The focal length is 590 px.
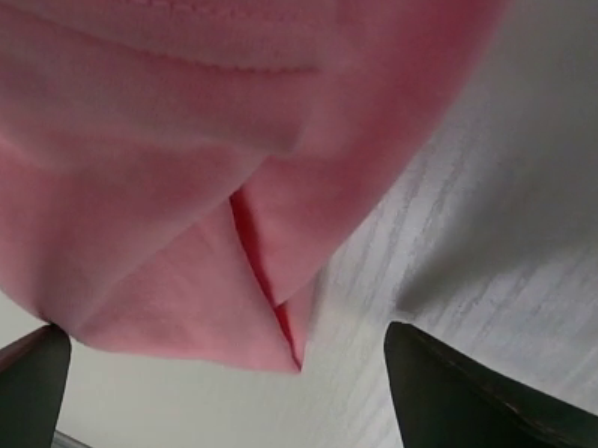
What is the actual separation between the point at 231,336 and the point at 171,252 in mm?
34

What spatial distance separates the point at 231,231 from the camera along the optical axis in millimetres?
127

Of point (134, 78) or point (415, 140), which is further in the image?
point (415, 140)

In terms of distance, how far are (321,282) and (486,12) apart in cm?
8.0

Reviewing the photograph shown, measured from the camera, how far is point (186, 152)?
0.099 m

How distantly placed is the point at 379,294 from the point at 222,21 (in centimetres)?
8.8

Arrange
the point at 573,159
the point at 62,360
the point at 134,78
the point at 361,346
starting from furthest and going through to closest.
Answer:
1. the point at 361,346
2. the point at 62,360
3. the point at 573,159
4. the point at 134,78

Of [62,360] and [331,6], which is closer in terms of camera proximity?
[331,6]

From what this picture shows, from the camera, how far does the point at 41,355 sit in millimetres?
123

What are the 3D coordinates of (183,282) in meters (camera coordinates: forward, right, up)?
(0.135, -0.027, -0.014)

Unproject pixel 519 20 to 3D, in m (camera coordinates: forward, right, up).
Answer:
(0.100, 0.034, 0.032)

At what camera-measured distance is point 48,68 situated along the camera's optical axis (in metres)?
0.085

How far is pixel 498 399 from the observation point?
98mm

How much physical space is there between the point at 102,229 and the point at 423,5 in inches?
2.71

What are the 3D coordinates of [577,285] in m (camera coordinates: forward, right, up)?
(0.128, 0.058, -0.013)

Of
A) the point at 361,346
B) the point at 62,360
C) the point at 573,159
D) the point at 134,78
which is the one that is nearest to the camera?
the point at 134,78

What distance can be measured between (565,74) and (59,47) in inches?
3.15

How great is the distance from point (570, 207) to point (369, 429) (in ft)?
0.354

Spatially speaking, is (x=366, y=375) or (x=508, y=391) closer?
(x=508, y=391)

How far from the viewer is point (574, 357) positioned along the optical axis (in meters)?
0.141

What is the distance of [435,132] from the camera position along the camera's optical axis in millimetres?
117

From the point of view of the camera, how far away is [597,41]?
98 mm

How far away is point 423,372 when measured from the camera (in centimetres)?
12.5
